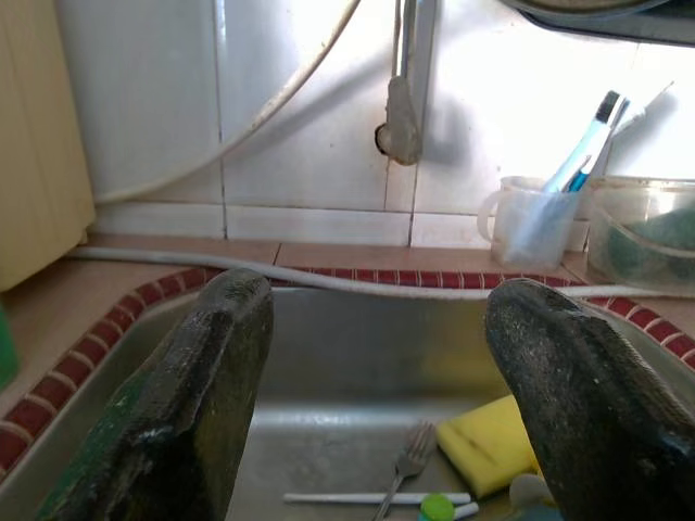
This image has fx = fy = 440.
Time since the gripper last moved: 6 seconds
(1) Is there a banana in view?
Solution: No, there is no banana in view.
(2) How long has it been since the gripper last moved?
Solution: 6 seconds
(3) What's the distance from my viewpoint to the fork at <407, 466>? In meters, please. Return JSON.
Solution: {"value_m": 0.387}
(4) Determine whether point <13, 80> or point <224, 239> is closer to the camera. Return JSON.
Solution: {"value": "point <13, 80>"}
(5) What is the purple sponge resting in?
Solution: The sponge is yellow, and it's in a metal sink.
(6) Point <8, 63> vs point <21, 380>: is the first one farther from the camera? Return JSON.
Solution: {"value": true}
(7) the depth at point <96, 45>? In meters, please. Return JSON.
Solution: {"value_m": 0.376}
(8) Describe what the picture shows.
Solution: Two dark gripper fingers reach over a metal kitchen sink holding a few items, with a tiled wall, a hose and a cup of brushes behind it.
